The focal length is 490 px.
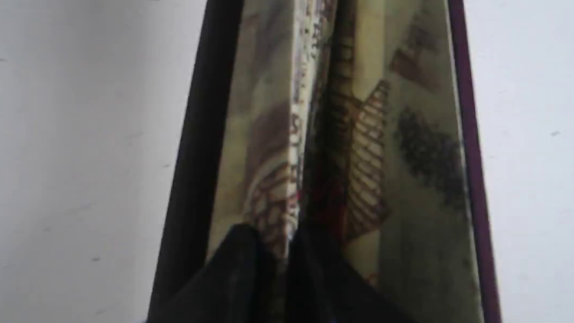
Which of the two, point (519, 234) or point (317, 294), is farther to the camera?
point (519, 234)

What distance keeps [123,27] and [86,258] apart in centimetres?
10.9

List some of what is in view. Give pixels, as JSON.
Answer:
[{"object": "painted leaf", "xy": [383, 137]}]

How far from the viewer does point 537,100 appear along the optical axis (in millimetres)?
264

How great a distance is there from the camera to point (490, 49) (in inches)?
10.32

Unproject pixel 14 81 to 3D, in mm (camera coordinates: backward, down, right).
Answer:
(-223, -37, -127)

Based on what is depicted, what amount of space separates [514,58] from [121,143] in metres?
0.21

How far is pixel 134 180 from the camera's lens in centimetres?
22.5

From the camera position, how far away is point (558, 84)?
26.7 centimetres

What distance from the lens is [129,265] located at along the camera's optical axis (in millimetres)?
223

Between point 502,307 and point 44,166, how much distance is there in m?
0.23

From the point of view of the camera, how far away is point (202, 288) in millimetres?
84

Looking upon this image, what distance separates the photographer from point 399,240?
0.407 ft

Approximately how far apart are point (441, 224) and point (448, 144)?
20 millimetres

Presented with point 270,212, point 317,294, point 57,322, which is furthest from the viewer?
point 57,322

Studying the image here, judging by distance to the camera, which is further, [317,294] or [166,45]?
[166,45]

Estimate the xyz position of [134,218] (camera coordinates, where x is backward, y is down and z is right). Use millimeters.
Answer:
(-224, 26, -70)

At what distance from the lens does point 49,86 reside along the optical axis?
0.23 meters
